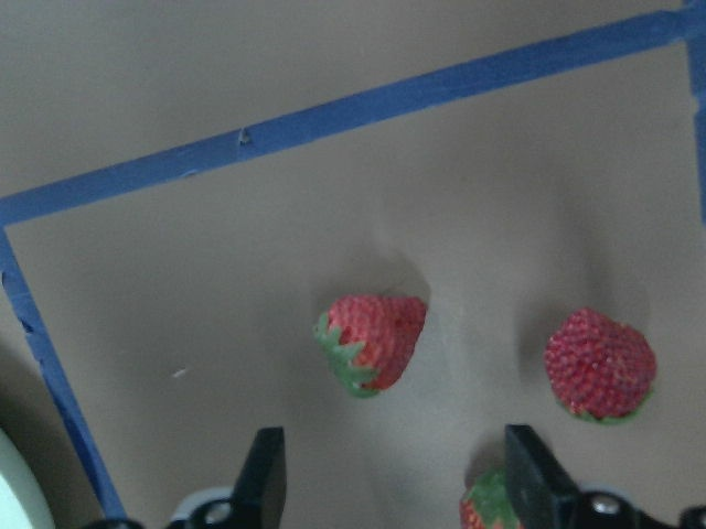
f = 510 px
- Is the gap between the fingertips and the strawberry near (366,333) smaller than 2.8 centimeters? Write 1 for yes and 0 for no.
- 0
